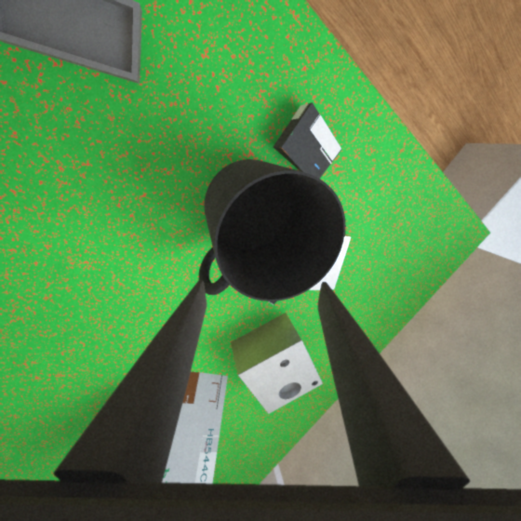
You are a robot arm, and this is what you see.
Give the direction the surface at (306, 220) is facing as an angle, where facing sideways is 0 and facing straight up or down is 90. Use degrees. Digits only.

0

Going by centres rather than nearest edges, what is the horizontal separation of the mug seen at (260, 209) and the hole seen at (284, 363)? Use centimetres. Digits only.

19

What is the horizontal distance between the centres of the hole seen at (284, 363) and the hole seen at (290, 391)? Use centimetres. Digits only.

6

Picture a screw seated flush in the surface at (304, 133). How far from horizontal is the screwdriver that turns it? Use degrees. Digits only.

69

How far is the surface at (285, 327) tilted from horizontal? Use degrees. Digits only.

90

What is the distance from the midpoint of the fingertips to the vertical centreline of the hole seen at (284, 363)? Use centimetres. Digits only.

19

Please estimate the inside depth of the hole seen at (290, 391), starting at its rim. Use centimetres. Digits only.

1

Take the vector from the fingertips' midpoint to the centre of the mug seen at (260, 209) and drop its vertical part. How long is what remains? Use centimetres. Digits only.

3

